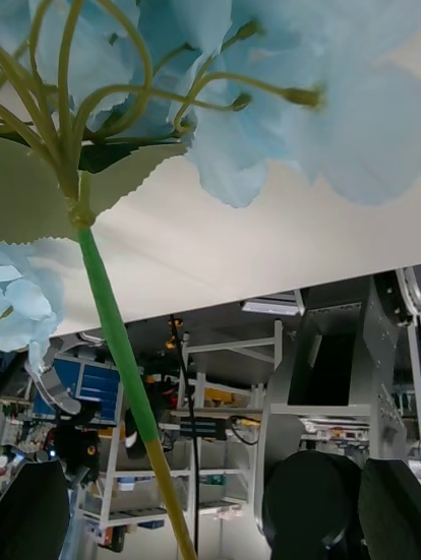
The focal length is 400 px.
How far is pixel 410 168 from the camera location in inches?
7.81

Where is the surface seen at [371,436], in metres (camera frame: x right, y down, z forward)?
(0.174, 0.170, 0.434)

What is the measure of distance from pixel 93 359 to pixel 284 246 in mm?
4695

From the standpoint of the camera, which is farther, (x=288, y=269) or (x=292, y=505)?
(x=292, y=505)

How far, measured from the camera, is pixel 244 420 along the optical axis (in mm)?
2934

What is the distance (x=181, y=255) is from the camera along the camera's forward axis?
0.32 meters

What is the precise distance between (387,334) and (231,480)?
15.145ft

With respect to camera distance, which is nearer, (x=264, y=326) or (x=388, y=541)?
(x=388, y=541)

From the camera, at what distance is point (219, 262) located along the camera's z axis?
0.32 metres

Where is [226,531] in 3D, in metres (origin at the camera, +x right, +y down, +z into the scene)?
(0.171, 2.719, 4.317)

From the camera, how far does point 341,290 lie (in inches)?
23.27

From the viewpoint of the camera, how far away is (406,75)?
0.15 metres

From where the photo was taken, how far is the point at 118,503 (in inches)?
157.09

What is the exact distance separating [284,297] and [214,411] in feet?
3.87

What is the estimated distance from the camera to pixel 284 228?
264 mm

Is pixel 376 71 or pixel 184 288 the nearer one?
pixel 376 71

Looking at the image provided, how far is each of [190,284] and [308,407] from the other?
9.47 inches

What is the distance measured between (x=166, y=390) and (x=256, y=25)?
4.88 m

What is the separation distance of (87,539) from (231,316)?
3.00 m

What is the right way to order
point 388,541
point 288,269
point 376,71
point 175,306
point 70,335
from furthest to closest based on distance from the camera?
point 70,335, point 175,306, point 288,269, point 376,71, point 388,541

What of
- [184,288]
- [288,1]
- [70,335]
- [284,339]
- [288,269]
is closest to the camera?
[288,1]

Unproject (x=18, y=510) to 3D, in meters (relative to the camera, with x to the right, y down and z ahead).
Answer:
(-0.042, 0.051, 0.087)

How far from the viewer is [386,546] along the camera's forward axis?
3.48 inches
